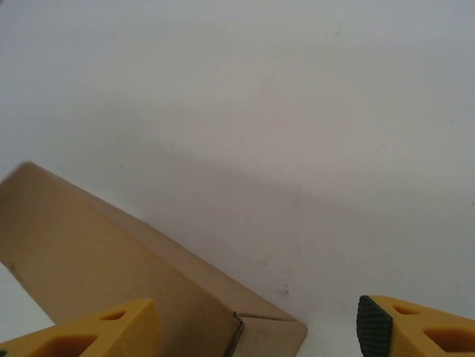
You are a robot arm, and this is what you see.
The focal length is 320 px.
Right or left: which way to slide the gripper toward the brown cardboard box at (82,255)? left
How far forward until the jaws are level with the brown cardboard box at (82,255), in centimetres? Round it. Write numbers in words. four centimetres
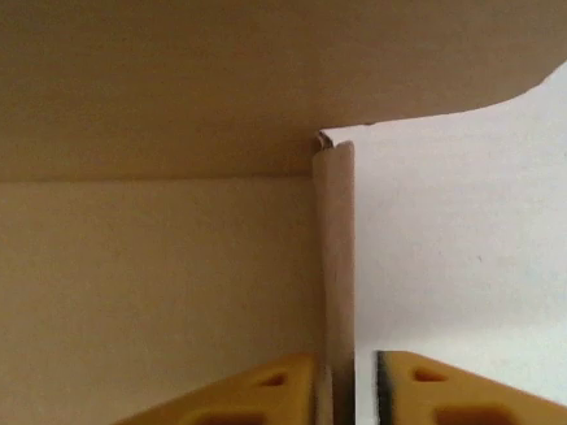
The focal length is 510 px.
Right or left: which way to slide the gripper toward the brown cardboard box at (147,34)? left
